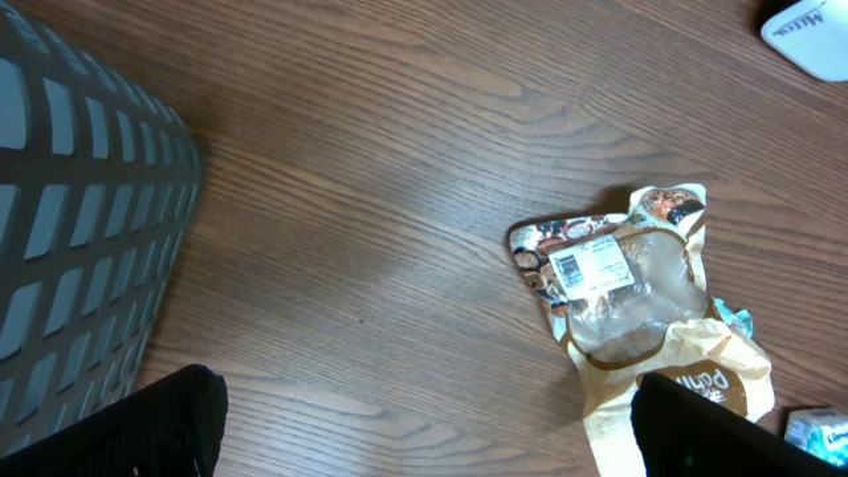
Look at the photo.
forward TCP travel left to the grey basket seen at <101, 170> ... 8.7cm
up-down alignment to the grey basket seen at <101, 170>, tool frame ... up by 2.5cm
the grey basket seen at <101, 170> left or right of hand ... left
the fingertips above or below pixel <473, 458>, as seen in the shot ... above
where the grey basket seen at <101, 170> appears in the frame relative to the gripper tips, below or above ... above
